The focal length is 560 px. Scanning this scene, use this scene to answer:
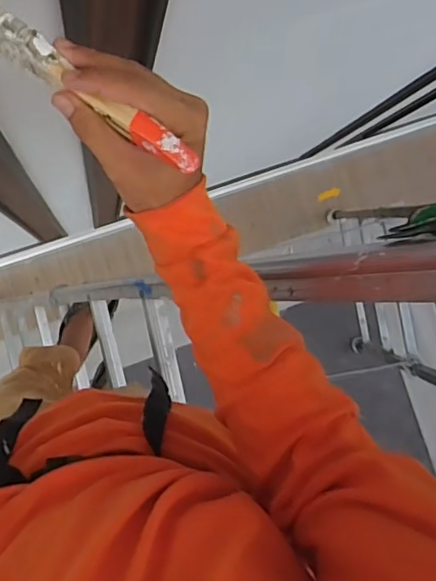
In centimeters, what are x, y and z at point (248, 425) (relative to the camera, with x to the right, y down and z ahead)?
(2.1, 9.8, 42.4)

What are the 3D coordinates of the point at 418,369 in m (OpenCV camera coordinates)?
(0.535, 0.206, 1.578)

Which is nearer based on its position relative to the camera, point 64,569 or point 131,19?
point 64,569

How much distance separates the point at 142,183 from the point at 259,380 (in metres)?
0.168

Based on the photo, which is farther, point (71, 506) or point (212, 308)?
point (212, 308)

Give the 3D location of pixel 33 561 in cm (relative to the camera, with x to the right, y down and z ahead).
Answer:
(-10.7, 15.6, 32.8)

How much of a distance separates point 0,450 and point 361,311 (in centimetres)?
208.0

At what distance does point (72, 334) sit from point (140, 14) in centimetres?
96.0

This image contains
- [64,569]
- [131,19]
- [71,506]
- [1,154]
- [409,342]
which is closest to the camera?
[64,569]

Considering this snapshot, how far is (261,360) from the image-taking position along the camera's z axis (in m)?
0.423

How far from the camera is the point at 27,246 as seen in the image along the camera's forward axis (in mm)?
1954

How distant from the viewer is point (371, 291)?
406mm

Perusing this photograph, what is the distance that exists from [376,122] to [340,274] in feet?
5.494

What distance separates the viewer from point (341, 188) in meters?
2.838

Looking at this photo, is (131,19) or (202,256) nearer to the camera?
(202,256)

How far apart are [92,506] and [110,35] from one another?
1.428 ft

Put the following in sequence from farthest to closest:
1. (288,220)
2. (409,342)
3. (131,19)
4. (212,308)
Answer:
(288,220) > (409,342) > (131,19) > (212,308)

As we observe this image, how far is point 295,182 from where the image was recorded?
8.742 ft

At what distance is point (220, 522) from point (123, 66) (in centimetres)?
29.0

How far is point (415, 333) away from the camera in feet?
5.134

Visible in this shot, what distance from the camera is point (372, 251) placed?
1.280ft

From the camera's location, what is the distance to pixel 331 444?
417mm

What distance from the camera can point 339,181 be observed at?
278.2 cm
